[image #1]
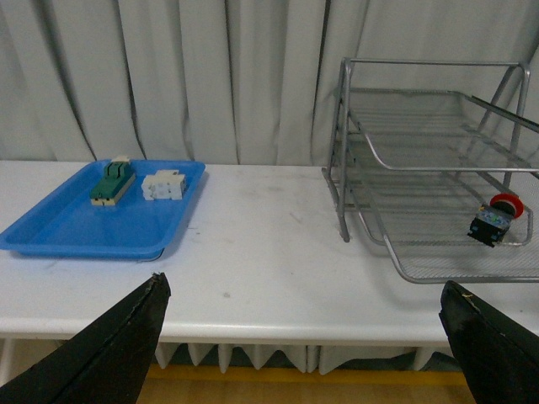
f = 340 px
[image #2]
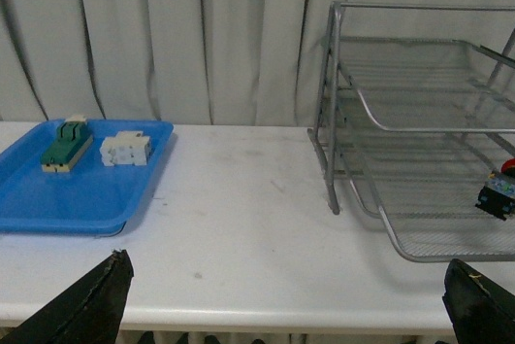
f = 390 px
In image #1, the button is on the right.
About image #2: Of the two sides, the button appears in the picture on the right.
